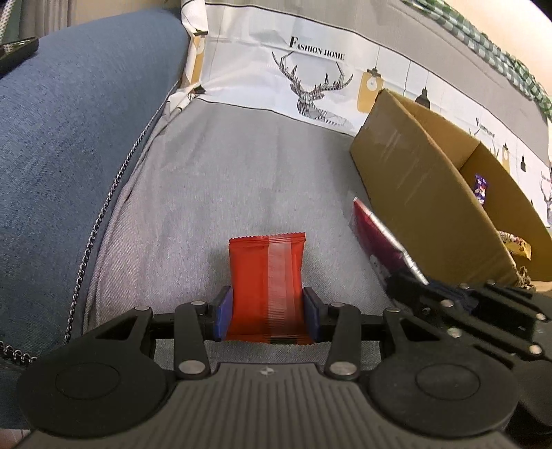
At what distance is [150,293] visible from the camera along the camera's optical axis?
0.179 meters

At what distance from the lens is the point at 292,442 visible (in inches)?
1.47

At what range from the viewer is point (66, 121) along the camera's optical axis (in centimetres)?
10.7

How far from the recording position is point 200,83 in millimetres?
449

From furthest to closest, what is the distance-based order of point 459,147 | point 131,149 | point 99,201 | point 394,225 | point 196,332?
1. point 459,147
2. point 394,225
3. point 131,149
4. point 99,201
5. point 196,332

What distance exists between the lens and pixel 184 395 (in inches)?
1.93

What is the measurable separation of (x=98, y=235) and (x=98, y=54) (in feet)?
0.515

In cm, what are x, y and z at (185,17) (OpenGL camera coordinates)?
(-15.2, 38.8, -32.6)

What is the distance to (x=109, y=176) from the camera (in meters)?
0.184

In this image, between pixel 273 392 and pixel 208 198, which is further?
pixel 208 198

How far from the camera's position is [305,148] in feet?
1.231

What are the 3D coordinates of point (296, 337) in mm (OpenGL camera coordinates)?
(15, -60, -134)

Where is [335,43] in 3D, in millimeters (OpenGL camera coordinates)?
(151, 422, -452)

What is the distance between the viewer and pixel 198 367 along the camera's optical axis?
6.0 centimetres

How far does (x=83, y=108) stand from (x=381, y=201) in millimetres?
330

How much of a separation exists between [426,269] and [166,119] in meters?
0.376

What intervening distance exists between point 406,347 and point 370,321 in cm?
2.8

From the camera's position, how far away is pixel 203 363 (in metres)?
0.062

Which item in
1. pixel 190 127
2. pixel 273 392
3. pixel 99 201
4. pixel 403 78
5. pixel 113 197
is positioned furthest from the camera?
pixel 403 78

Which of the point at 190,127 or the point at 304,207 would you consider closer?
the point at 304,207

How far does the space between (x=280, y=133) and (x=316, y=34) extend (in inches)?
11.91

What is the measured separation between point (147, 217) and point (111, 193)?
42 millimetres

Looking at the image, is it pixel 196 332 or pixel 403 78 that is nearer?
pixel 196 332
